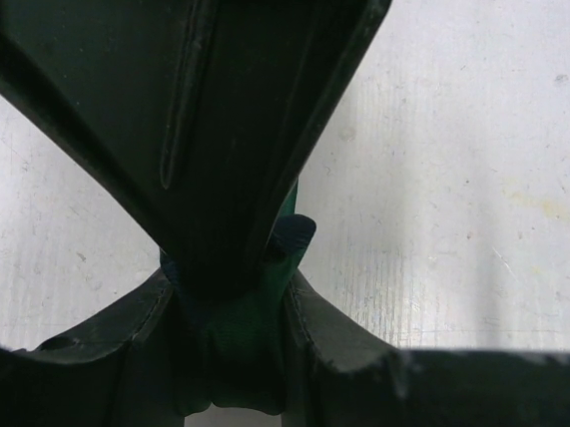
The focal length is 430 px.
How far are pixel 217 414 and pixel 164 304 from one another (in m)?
0.07

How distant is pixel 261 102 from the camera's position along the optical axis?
2.96 inches

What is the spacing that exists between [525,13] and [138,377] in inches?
7.73

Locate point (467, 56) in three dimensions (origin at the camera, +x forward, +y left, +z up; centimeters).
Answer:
(17.5, -7.1, 6.2)

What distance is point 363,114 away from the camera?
16.7cm

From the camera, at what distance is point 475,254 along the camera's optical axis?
15.9 centimetres

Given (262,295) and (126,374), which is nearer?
(126,374)

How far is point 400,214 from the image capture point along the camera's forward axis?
0.16 metres

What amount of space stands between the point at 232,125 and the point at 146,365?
44mm

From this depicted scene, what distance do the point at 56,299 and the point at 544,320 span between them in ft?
0.56

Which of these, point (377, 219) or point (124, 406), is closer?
point (124, 406)

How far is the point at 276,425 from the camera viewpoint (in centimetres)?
14.3

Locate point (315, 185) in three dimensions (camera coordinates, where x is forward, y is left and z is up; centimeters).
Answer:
(16.0, -1.1, 1.0)

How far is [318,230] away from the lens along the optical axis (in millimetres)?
157

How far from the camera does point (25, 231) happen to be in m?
0.15

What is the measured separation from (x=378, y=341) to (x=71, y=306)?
0.367ft

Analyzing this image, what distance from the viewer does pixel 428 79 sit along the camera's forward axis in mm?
172

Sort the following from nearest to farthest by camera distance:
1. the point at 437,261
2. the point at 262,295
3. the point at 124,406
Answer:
the point at 124,406 < the point at 262,295 < the point at 437,261

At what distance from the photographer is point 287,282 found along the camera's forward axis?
4.31 inches

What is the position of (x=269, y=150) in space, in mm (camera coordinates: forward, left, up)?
(81, 3, 12)

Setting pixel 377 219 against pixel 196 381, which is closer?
pixel 196 381

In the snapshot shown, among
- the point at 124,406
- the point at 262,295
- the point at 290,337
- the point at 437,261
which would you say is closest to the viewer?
the point at 124,406

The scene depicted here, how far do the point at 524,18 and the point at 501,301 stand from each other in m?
0.11
